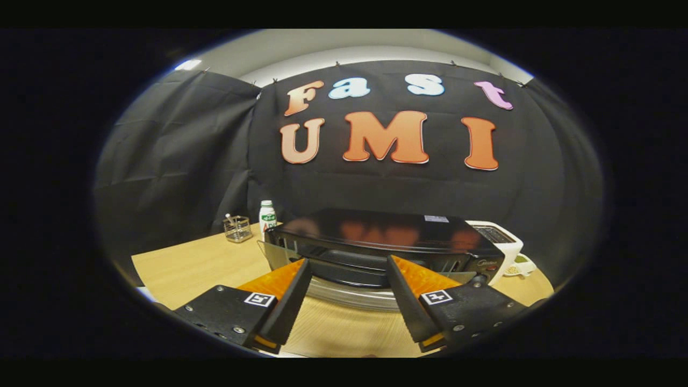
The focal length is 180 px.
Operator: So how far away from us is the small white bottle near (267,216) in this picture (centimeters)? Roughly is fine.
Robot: 58 centimeters.
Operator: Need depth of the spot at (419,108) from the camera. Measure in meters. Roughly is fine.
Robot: 0.67 meters.
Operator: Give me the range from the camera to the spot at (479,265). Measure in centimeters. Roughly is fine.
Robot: 17 centimeters.
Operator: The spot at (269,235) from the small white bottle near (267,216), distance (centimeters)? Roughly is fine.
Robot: 36 centimeters.
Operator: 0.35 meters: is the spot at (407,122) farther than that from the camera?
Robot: Yes.
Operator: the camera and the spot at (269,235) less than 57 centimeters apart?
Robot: Yes.
